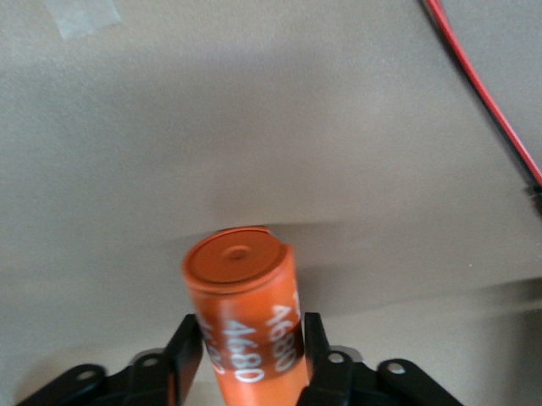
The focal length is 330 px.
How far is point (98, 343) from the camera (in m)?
0.188
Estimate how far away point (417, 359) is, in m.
0.192
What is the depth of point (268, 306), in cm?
12.4
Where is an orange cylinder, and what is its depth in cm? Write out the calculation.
Position in the image: (240, 271)
Edges: (199, 324), (299, 312)
Apparent size = sqrt((299 - 199)**2 + (324 - 312)**2) = 101 px
True size ~ 4.1 cm
Depth = focal length * true size / apparent size = 330 * 4.1 / 101 = 13.4 cm
